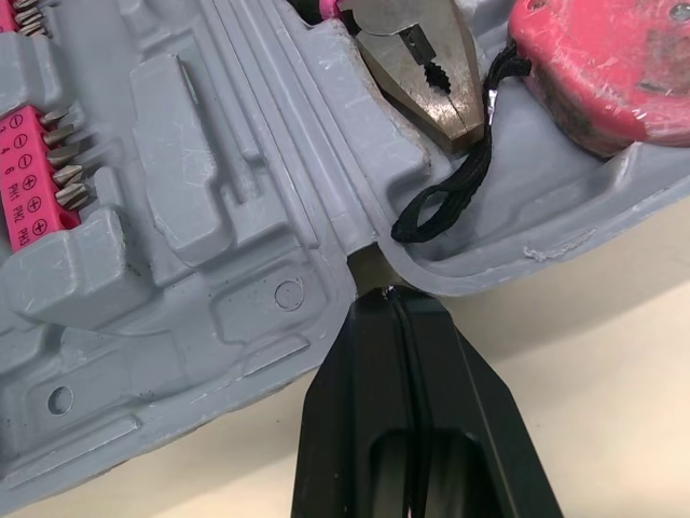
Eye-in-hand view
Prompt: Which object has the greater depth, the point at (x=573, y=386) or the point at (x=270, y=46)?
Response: point at (x=270, y=46)

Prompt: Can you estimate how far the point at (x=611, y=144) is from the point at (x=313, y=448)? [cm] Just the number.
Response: 9.0

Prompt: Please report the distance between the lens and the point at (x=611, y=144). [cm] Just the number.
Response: 9.5

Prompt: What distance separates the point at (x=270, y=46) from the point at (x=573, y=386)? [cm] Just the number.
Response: 11.5

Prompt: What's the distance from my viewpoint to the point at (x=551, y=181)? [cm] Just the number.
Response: 10.2

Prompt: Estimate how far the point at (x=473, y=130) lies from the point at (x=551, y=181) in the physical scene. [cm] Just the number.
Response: 2.3

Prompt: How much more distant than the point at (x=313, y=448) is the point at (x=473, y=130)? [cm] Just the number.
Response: 4.0

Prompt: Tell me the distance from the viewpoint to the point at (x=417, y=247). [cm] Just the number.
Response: 9.8

